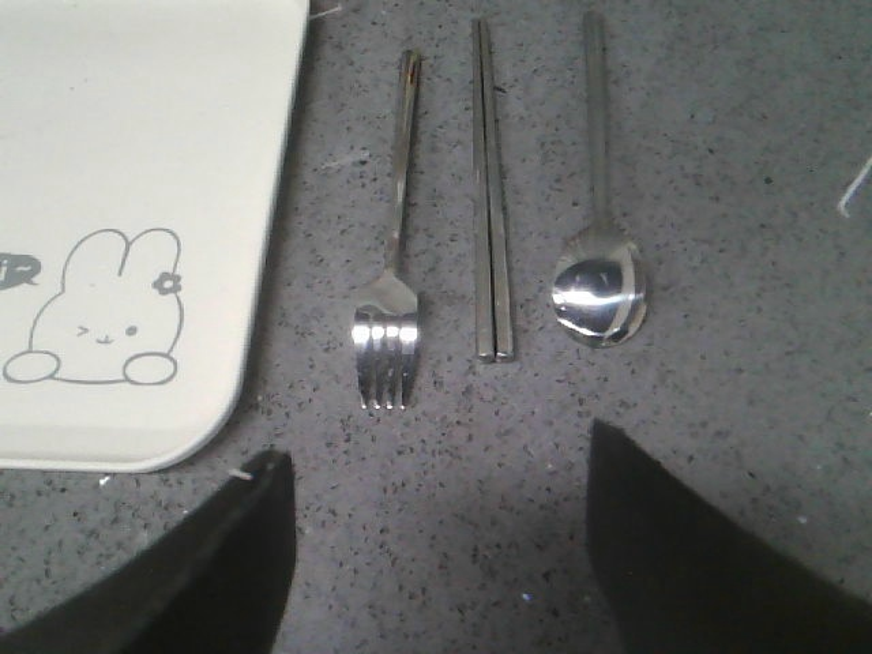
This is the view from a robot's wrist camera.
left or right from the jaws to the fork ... left
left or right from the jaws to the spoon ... right
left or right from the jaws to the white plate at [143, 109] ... left
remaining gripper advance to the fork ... 0.149 m
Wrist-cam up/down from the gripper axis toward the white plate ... up
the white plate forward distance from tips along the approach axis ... 0.236 m
